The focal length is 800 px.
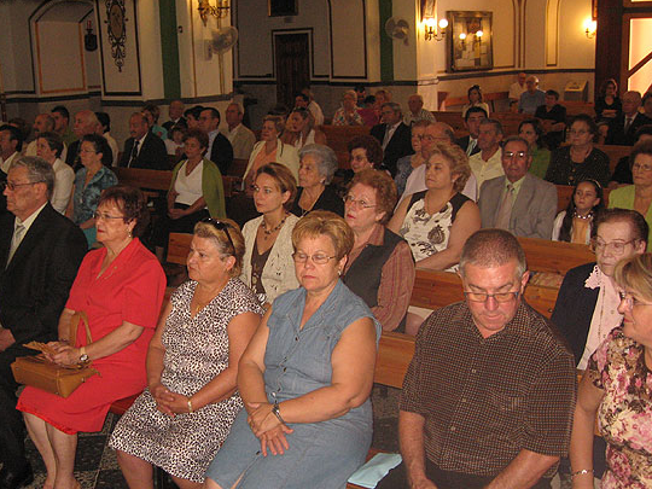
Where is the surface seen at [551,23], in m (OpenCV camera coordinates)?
(5.81, -5.71, 20.98)

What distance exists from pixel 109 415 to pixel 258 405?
1.83 m

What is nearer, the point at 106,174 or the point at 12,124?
the point at 106,174

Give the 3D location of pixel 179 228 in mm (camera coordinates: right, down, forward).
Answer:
(-1212, -130, 6603)

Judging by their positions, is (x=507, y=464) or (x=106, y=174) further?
(x=106, y=174)

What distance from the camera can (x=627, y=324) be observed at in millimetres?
2310

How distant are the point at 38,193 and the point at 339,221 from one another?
173 centimetres

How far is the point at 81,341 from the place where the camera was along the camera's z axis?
3.50 m

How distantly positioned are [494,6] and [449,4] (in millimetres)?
2255

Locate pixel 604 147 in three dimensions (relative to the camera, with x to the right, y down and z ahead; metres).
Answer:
(2.83, -0.98, 8.26)

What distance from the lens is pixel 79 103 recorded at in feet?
51.0

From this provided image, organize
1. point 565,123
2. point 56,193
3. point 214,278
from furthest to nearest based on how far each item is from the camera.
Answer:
point 565,123 > point 56,193 > point 214,278

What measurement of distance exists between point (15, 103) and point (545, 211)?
40.3 feet

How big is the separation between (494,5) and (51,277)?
58.9 ft

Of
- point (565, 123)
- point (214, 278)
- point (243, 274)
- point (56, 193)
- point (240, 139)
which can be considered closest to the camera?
point (214, 278)

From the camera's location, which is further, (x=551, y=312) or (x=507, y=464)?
(x=551, y=312)

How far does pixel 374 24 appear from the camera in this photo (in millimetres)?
15410

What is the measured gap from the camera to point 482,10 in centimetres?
1930

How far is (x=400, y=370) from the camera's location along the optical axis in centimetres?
330

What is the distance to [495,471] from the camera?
253cm

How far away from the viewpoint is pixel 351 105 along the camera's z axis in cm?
1151

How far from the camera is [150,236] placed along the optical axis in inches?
277

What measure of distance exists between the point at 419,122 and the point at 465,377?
14.9 ft
